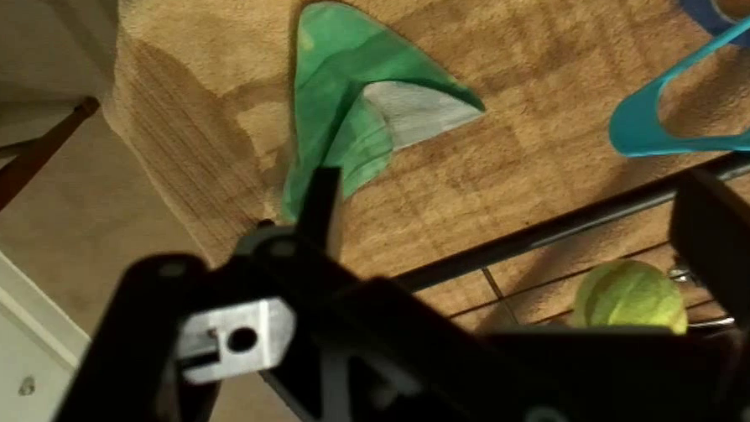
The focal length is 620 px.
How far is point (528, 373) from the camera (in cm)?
7.6
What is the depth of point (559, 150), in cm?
51.2
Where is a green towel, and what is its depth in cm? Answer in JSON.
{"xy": [378, 99], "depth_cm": 48.3}
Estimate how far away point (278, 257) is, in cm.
11.2
